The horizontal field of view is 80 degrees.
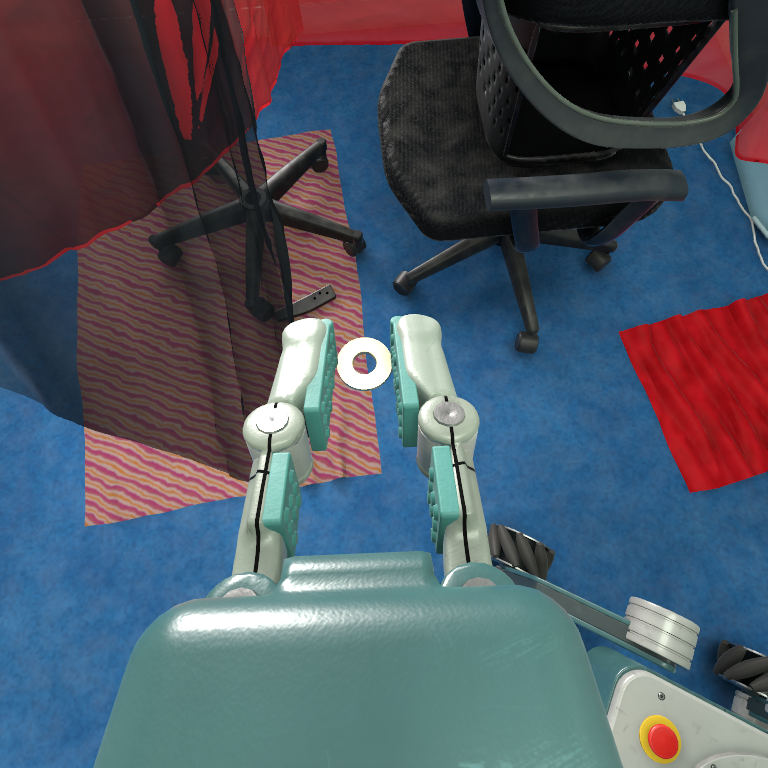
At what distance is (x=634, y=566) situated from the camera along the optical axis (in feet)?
3.346

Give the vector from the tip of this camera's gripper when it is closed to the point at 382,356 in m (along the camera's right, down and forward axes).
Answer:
(0.005, -0.003, 0.012)

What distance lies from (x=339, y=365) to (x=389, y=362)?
1.4 cm

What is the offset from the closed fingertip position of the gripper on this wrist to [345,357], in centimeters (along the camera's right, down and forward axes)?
(-0.6, -0.3, 1.2)

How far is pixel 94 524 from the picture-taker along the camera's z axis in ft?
3.454

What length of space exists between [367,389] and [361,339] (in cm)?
1.5

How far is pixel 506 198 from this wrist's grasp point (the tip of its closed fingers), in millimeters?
640

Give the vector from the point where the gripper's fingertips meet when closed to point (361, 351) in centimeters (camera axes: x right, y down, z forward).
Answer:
(-0.1, -0.5, 1.3)

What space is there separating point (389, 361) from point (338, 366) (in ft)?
0.048

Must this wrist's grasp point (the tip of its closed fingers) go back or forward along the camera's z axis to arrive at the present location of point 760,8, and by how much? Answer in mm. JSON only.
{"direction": "forward", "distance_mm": 376}

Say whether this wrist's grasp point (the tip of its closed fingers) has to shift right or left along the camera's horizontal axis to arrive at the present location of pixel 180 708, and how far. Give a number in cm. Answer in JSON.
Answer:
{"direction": "left", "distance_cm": 1.6}

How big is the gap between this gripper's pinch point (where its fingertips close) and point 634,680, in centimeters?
64.7

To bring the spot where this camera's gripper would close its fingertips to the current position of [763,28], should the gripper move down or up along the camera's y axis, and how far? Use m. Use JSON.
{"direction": "up", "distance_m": 0.397}

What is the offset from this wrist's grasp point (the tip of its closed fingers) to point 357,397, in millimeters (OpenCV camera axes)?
(-61, 39, 1022)

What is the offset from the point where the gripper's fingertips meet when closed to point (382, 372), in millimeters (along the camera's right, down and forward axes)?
(5, 2, 11)

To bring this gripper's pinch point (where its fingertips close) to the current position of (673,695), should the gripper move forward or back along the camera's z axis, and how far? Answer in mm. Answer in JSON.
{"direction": "forward", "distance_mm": 429}

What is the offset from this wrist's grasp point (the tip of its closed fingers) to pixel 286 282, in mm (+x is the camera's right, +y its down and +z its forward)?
(-204, -213, 858)

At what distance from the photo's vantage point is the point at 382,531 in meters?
1.046

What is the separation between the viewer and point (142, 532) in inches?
41.27

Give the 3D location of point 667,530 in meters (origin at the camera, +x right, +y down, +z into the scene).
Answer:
(0.649, 0.336, 1.043)
